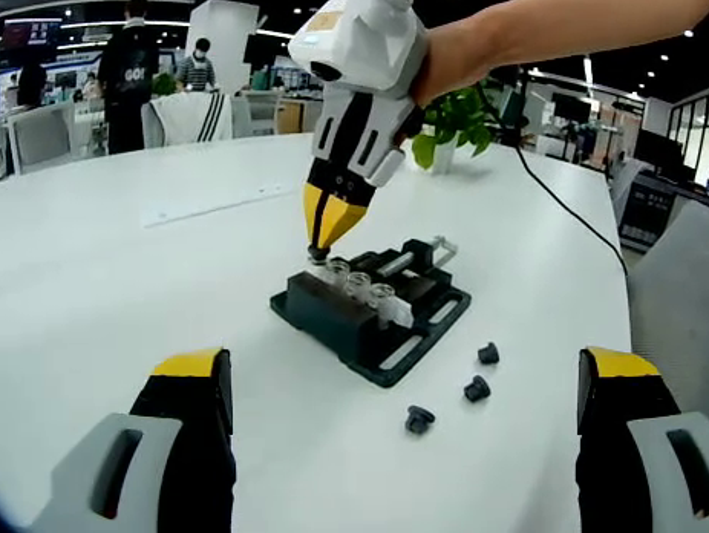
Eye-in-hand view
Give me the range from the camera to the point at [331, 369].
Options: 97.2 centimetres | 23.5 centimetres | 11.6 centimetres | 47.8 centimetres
23.5 centimetres
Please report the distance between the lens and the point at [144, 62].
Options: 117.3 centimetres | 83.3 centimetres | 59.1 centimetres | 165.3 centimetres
165.3 centimetres
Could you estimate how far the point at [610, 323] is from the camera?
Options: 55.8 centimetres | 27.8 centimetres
27.8 centimetres
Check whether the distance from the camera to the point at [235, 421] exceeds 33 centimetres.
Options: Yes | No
No
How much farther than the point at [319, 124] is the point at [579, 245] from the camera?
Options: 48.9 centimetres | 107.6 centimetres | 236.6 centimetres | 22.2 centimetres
22.2 centimetres
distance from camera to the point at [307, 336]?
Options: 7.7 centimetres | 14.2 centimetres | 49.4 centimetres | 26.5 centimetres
26.5 centimetres
